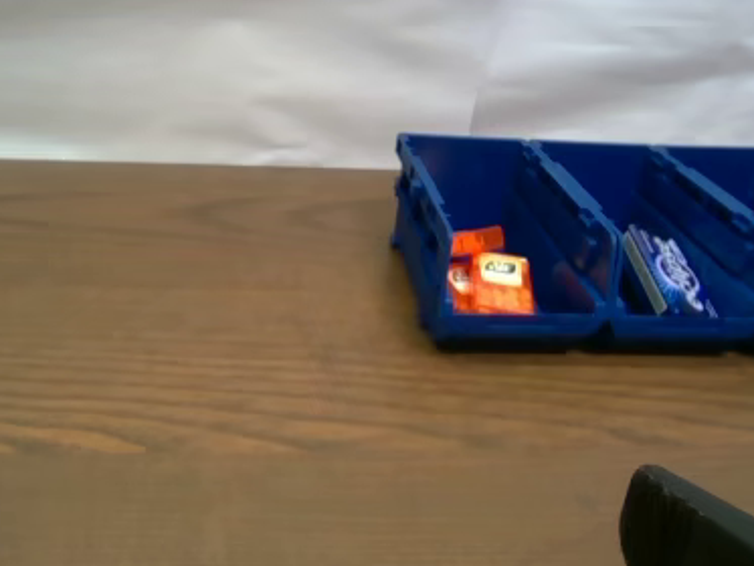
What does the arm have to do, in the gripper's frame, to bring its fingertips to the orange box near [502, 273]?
Right 4.4 in, down 4.6 in, forward 11.9 in
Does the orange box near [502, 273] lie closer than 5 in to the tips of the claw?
No
